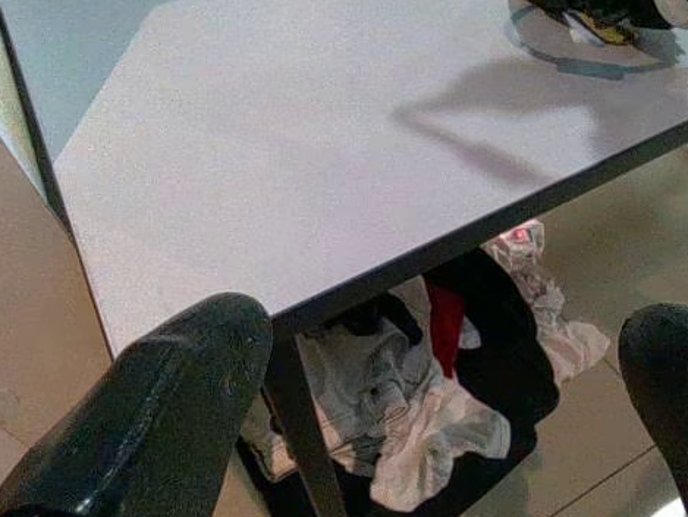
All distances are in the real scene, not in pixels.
**how far apart the spot at pixel (203,262) and the spot at pixel (297,196)**
About 2.0 inches.

**Kindly provide the distance between the spot at pixel (687,28) and the spot at pixel (571,21).**
About 2.6 inches.

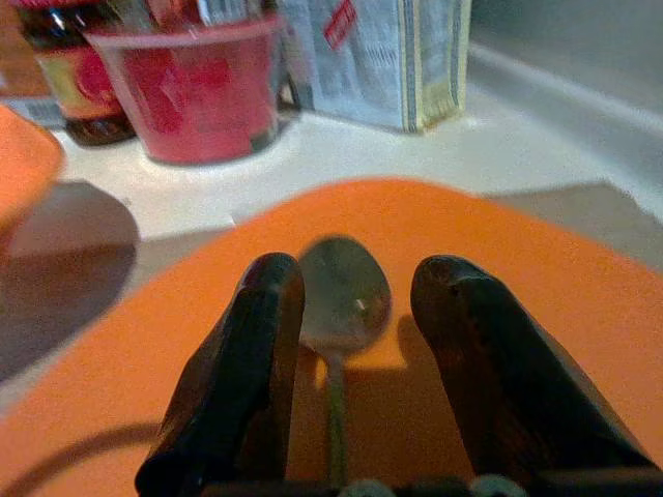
**how far apart the spot at pixel (173,181) and the spot at pixel (635,172)**
About 10.7 inches.

**Kindly provide the distance between the spot at pixel (357,452) and the spot at pixel (657,339).**
About 3.9 inches.

